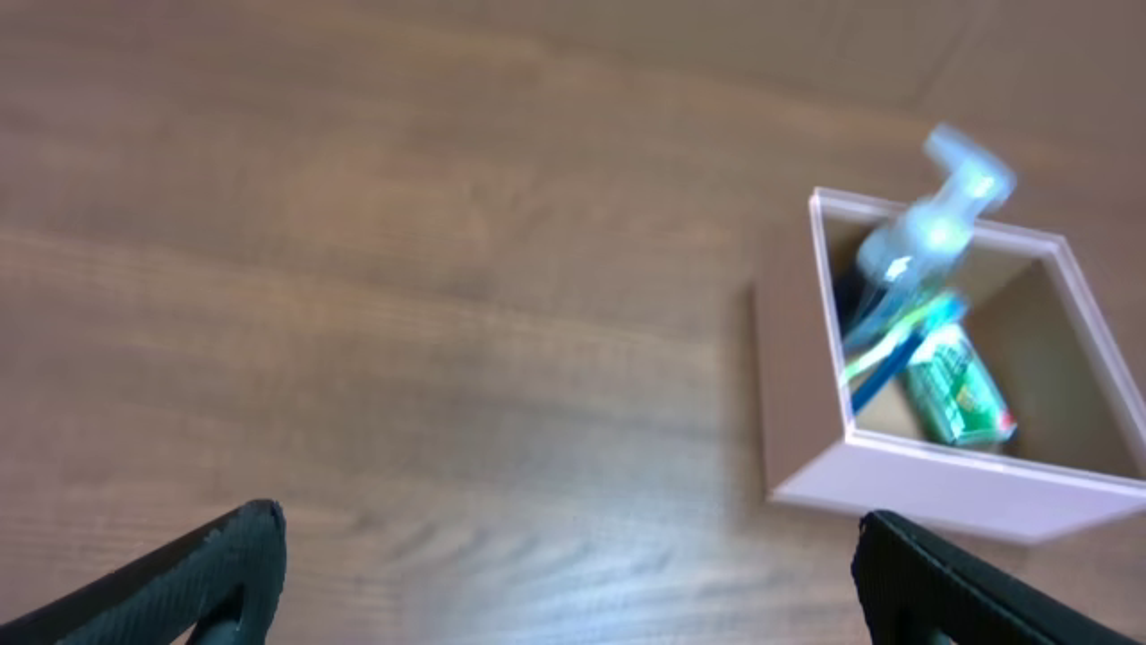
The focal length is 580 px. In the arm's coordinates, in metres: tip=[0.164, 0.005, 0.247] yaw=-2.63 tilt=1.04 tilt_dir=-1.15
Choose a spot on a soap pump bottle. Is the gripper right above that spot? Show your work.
Soap pump bottle: pixel (914, 249)
Where the gripper would land: below the image
Offset right in the image ≈ 0.240 m
Offset up in the image ≈ 0.217 m
Image right, in the arm's axes = (cos(yaw), sin(yaw)) = (cos(-2.63), sin(-2.63)) = (-0.872, -0.490)
Image up, in the arm's axes = (-sin(yaw), cos(yaw)) = (0.490, -0.872)
Move = offset right × image right + offset up × image up = 0.240 × (-0.872, -0.490) + 0.217 × (0.490, -0.872) = (-0.103, -0.307) m
Goal = tip + move = (0.164, 0.005) + (-0.103, -0.307) = (0.061, -0.302) m
Distance to move = √((-0.103)² + (-0.307)²) = 0.324 m
Lined up (within 0.02 m)? 0.324 ≥ 0.02, so no
